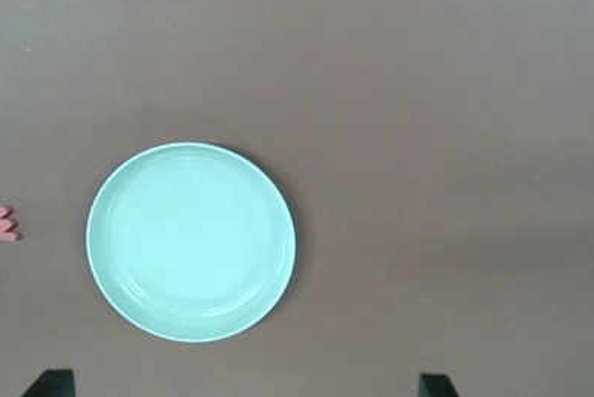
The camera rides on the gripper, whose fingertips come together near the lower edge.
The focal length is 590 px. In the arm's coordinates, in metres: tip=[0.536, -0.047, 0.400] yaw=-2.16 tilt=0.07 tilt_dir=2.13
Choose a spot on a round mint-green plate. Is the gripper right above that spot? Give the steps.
Round mint-green plate: pixel (190, 239)
Spot straight below the gripper: (286, 162)
Gap right in the image: about -0.095 m
Gap up in the image: about -0.074 m
Image right, in the arm's axes = (cos(yaw), sin(yaw)) = (cos(-2.16), sin(-2.16)) = (-0.556, -0.831)
Image up, in the arm's axes = (-sin(yaw), cos(yaw)) = (0.831, -0.556)
Move = gap right * image right + gap up * image up = -0.095 * (-0.556, -0.831) + (-0.074) * (0.831, -0.556) = (-0.009, 0.120) m
Goal = tip + move = (0.536, -0.047) + (-0.009, 0.120) = (0.527, 0.073) m
Length of the move = sqrt((-0.009)^2 + 0.120^2) = 0.120 m
Lined up (within 0.02 m)? 0.120 >= 0.02, so no
